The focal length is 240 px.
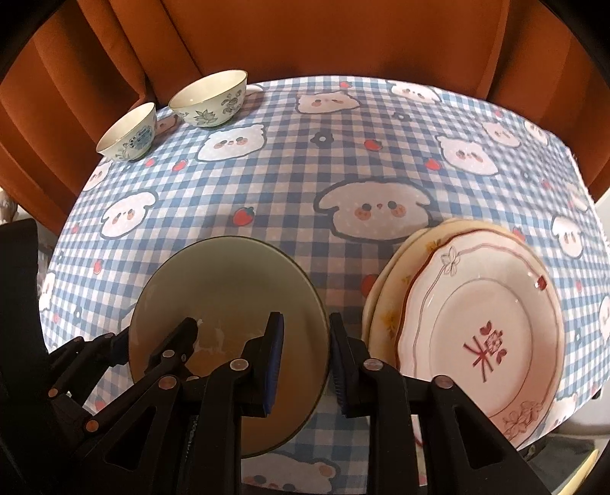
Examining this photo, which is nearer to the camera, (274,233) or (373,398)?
(373,398)

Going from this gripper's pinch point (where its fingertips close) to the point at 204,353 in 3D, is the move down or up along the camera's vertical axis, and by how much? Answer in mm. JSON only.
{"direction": "down", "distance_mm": 27}

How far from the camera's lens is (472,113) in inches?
11.60

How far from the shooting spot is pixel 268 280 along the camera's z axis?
13.5 cm

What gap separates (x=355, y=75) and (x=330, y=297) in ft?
1.41

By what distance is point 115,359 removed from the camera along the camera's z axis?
0.10 m

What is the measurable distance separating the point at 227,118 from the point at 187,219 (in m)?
0.17

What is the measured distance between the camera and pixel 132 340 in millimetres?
112

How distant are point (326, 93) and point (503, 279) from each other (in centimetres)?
37.5

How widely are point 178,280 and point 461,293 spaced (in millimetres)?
203

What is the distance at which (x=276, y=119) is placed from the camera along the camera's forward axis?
0.983 feet

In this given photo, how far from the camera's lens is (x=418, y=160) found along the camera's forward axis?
243 mm

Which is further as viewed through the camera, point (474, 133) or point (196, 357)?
point (474, 133)

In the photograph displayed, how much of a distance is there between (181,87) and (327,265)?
0.49m

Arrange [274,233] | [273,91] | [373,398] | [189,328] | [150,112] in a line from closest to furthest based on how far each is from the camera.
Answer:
1. [373,398]
2. [189,328]
3. [274,233]
4. [150,112]
5. [273,91]

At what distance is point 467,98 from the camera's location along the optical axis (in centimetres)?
29.7

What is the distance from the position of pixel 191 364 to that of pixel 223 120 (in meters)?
0.32

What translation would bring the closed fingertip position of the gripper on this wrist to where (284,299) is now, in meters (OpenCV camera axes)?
(-0.011, -0.015, 0.000)

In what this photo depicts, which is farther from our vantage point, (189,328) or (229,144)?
(229,144)

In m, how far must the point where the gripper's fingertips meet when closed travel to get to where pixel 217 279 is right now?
0.06

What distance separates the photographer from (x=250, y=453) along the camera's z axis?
0.272ft

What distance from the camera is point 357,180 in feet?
0.77

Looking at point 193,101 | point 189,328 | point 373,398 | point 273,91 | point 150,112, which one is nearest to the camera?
point 373,398

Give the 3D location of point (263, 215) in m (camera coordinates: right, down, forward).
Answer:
(-0.039, -0.045, 0.227)

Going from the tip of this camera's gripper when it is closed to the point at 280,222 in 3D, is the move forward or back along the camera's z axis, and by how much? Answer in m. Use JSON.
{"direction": "forward", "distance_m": 0.092}

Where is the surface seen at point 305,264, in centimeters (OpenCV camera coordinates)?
(0.2, 0.2, 20.2)

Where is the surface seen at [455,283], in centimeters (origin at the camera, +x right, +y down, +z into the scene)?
(11.2, 1.6, 14.5)
